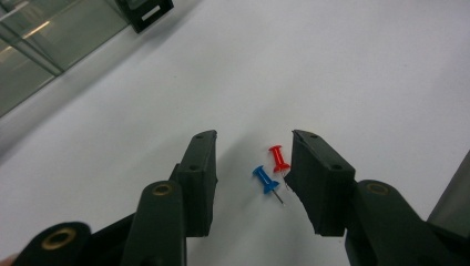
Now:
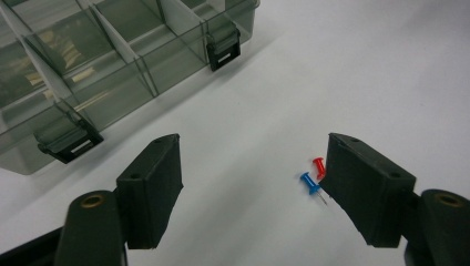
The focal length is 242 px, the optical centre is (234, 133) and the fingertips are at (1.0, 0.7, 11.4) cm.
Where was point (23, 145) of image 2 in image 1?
out of view
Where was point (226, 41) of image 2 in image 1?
out of view
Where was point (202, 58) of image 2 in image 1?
[121, 14]
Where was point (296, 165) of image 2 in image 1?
[250, 156]
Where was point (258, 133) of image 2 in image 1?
[201, 116]
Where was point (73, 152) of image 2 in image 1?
out of view
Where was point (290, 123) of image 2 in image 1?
[242, 100]
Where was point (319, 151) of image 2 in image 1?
[276, 136]
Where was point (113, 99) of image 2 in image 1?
out of view
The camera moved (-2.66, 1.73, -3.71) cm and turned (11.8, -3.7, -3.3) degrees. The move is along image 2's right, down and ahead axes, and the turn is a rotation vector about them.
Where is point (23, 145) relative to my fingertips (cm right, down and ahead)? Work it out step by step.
Match in image 1: out of view, so can't triangulate
Depth by eye ≈ 12.6 cm
Right of the camera ≈ -11.2 cm
Down from the camera ≈ 0.7 cm
From the fingertips = (right, down, depth) - fingertips = (-11.2, 0.7, 12.6) - (1.0, 0.7, 11.4) = (-12.2, 0.0, 1.2) cm
Is that point where the fingertips would close? no
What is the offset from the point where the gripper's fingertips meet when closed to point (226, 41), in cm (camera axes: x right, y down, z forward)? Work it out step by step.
Match in image 1: out of view, so can't triangulate
Depth by eye ≈ 17.2 cm
Right of the camera = (x - centre x) × depth / focal length = (226 - 234) × 17.2 / 242 = -0.6 cm
Down from the camera = (y - centre y) × depth / focal length = (41 - 133) × 17.2 / 242 = -6.5 cm
From the fingertips = (right, down, depth) - fingertips = (-0.6, -6.5, 17.2) - (1.0, 0.7, 11.4) = (-1.6, -7.2, 5.8) cm
Is that point where the fingertips would close? no
